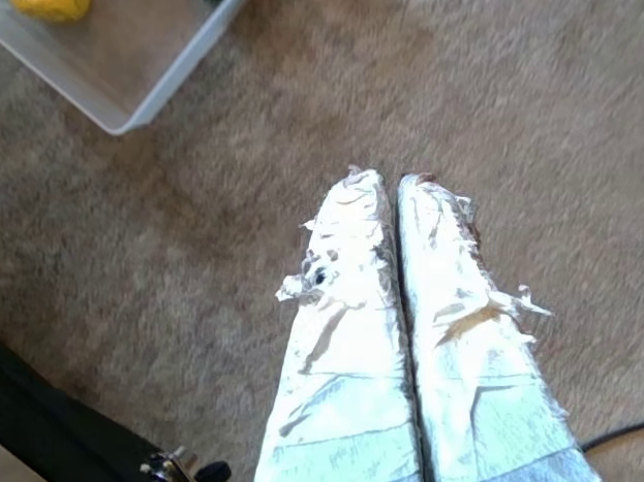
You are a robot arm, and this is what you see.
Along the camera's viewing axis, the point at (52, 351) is 0.60 m out.
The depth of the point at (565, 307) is 0.59 m.
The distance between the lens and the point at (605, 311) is 0.59 m.
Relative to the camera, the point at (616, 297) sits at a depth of 0.59 m.
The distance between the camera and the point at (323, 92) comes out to 0.58 m.
